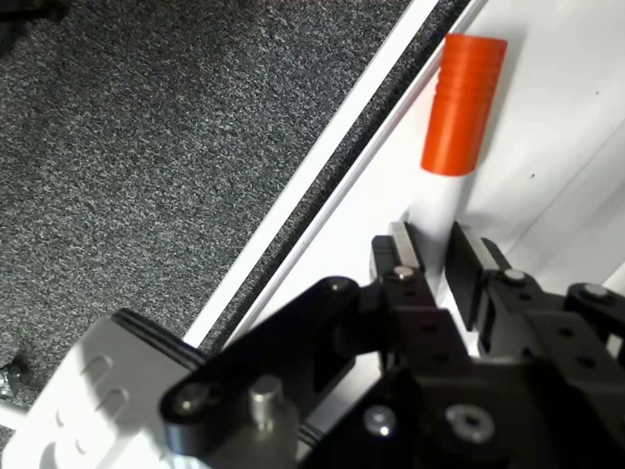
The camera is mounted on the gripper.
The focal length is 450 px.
Comparing how far the surface at <124, 441> and the surface at <271, 204> are from the camera, the farther is the surface at <271, 204>.
The distance from the camera to the surface at <130, 241> is 87.9cm.
In this image, the depth of the surface at <309, 43> is roughly 76.3cm.
In camera coordinates, the surface at <374, 26> has a depth of 76.2cm.
From the viewpoint of this photo, the surface at <149, 144> is 80.8cm away.
The camera's distance to the surface at <247, 162> comes out to 83.6cm.
